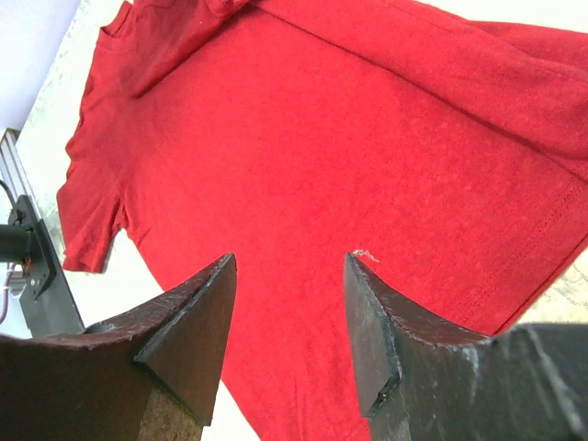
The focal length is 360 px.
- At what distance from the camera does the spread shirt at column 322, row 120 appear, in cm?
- Maybe 32.5 cm.
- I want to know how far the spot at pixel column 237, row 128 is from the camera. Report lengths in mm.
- Estimated at 381 mm.
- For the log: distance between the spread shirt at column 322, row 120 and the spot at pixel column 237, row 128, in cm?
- Straight line: 10.3 cm.
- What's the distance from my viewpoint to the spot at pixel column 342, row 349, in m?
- Maybe 0.291 m.
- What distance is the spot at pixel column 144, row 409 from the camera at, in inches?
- Depth: 2.6 in.
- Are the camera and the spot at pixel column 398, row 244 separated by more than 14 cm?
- yes
